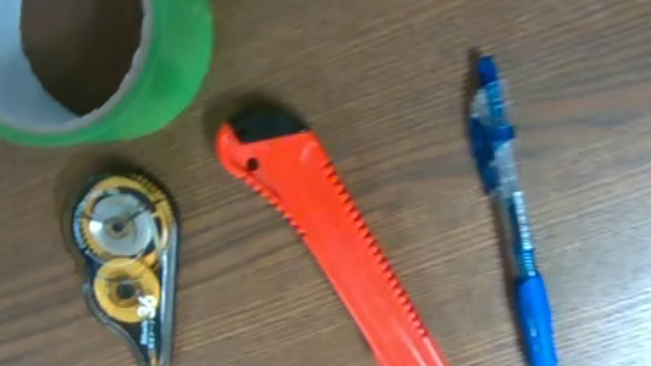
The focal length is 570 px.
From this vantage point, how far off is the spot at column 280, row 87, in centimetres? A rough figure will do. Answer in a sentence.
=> From the lens, the spot at column 280, row 87 is about 24 centimetres away.
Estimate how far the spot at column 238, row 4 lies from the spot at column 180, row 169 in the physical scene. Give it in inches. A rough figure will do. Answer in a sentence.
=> The Euclidean distance from the spot at column 180, row 169 to the spot at column 238, row 4 measures 3 inches.
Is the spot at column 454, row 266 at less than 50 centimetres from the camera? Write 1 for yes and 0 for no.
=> 1
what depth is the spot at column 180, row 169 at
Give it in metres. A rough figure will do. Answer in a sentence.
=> Looking through the camera, the spot at column 180, row 169 is about 0.25 metres away.
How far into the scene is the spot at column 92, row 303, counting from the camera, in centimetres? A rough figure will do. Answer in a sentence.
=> The camera sees the spot at column 92, row 303 at a depth of 25 centimetres.
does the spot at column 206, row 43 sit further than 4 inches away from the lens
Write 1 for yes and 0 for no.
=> 1
